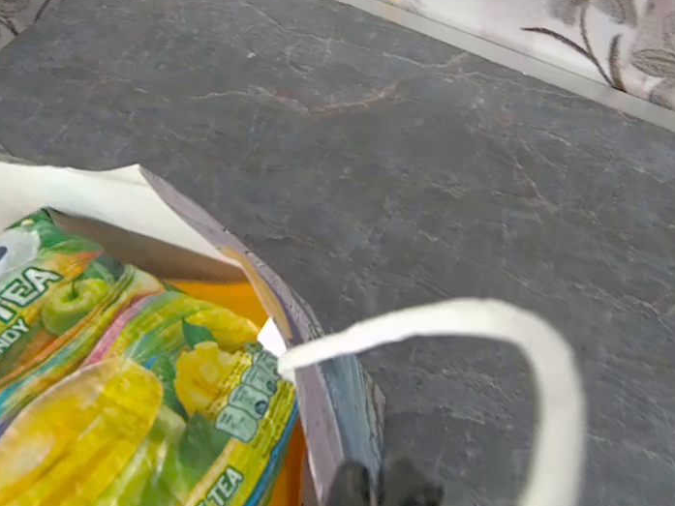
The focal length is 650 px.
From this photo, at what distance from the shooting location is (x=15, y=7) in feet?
2.183

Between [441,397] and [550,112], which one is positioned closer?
[441,397]

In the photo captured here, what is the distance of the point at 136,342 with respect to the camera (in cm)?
20.6

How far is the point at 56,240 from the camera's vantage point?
0.751 ft

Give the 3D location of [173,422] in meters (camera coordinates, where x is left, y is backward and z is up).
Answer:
(0.045, -0.196, -0.042)

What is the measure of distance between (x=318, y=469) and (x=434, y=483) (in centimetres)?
25.4

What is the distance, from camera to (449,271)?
0.454m

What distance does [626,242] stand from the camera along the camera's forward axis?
0.444 m

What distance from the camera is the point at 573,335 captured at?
420mm

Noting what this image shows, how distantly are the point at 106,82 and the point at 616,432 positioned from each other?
0.482 metres

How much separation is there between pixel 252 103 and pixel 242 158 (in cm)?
5.5

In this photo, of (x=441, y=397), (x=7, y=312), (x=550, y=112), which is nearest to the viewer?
(x=7, y=312)

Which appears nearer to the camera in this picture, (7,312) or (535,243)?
(7,312)

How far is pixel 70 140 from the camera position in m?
0.562

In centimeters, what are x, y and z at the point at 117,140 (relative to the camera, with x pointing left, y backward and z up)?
(18.3, -55.4, 9.2)

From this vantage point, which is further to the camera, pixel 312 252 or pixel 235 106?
pixel 235 106

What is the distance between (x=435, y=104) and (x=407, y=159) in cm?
5.7

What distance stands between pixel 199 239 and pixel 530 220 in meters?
0.304

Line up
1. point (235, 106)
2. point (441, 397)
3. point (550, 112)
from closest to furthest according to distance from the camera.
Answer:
point (441, 397), point (550, 112), point (235, 106)

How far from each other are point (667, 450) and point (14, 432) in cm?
33.7

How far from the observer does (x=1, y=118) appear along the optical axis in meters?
0.585

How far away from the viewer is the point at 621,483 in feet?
1.244

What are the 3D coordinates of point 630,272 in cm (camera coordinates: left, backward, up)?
(-19.5, -43.4, -1.0)
